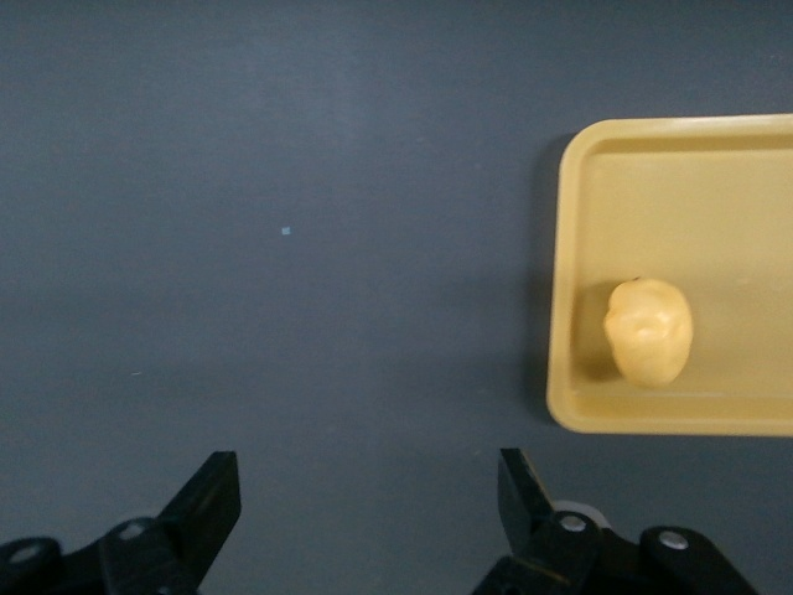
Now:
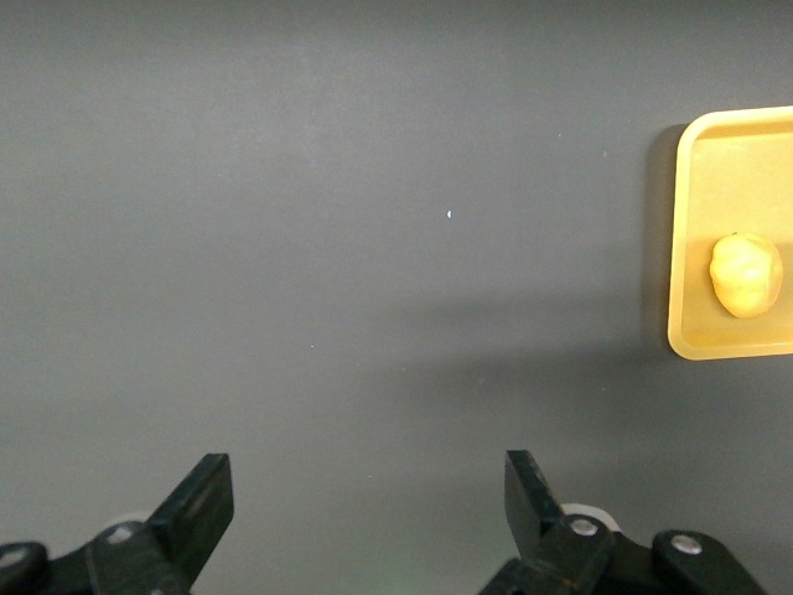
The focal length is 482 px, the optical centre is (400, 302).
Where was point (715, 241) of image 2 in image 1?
[618, 284]
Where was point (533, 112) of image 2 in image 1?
[384, 108]
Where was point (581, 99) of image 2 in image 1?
[446, 94]
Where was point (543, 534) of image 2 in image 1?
on the gripper
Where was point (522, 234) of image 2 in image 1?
[372, 261]
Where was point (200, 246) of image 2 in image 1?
[0, 249]
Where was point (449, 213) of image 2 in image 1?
[286, 230]
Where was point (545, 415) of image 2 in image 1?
[405, 477]
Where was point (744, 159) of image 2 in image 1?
[658, 182]
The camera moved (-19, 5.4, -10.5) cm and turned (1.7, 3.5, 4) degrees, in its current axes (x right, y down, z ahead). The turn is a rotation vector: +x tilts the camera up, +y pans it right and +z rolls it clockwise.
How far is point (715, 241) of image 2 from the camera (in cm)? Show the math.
Same point in image 1: (618, 284)
Lens distortion: small
Without the rotation = (618, 284) rotated by (-1.7, -3.5, -4) degrees = (582, 285)
Shift in x = 582 - 715 = -133 px
Pixels from centre = 582 - 400 = 182 px
Depth = (focal length * move right - pixels from centre * move ahead) / shift = (482 * (-19) - 182 * (-10.5)) / (-133) = (-9158 - (-1911)) / (-133) = -7247 / (-133) = 54.5 cm
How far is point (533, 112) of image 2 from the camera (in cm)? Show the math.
Same point in image 1: (384, 108)
Lens distortion: small
Without the rotation = (384, 108) rotated by (-1.7, -3.5, -4) degrees = (342, 126)
Shift in x = 342 - 533 = -191 px
Pixels from centre = 342 - 400 = -58 px
Depth = (focal length * move right - pixels from centre * move ahead) / shift = (482 * (-19) - (-58) * (-10.5)) / (-191) = (-9158 - 609) / (-191) = -9767 / (-191) = 51.1 cm
